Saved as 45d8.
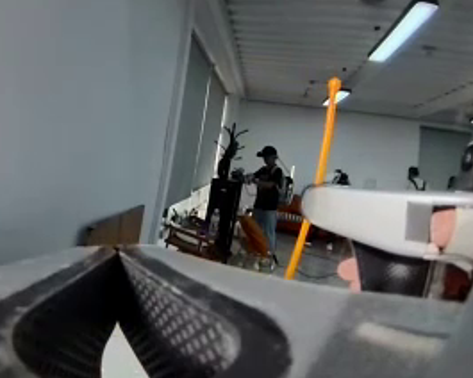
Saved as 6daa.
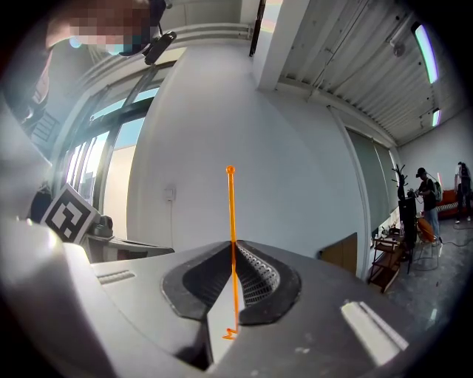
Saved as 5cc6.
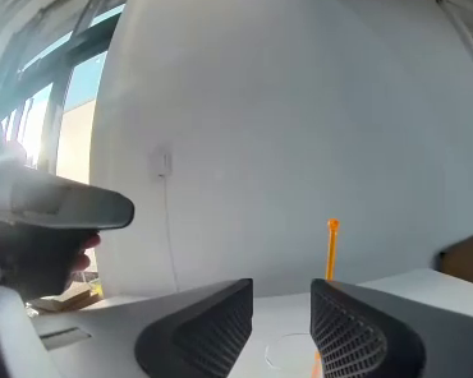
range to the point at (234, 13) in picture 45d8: 2.53 metres
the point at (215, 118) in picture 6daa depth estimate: 0.86 metres
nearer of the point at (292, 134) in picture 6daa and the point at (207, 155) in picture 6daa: the point at (207, 155) in picture 6daa
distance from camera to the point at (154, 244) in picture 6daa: 0.63 metres
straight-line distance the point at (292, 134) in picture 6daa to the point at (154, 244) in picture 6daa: 1.45 metres
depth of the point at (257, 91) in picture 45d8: 5.20 metres
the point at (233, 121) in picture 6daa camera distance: 0.87 metres
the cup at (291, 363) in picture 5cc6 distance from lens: 0.26 metres
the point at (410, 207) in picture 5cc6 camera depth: 0.56 metres
